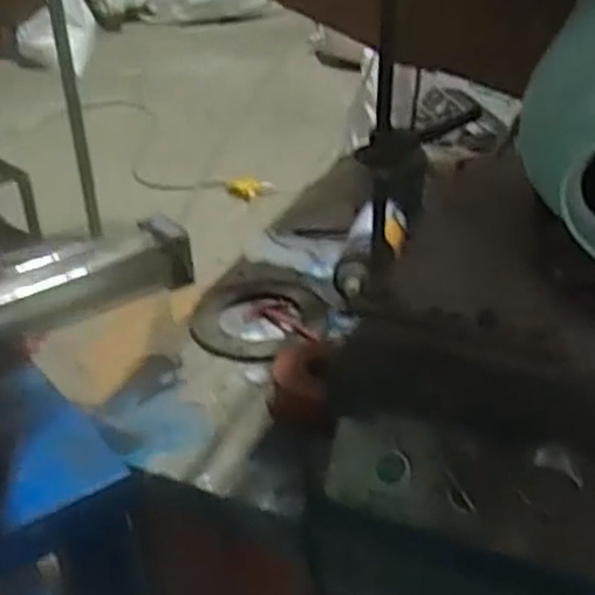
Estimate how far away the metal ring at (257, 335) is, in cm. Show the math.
Edge pixels: (187, 328), (327, 310)
True size ≈ 16.2 cm
Size in the image = √((327 - 187)² + (328 - 310)²) = 141 px
Focal length ≈ 830 px
Distance = focal length × true size / size in the image = 830 × 16.2 / 141 = 95.4 cm
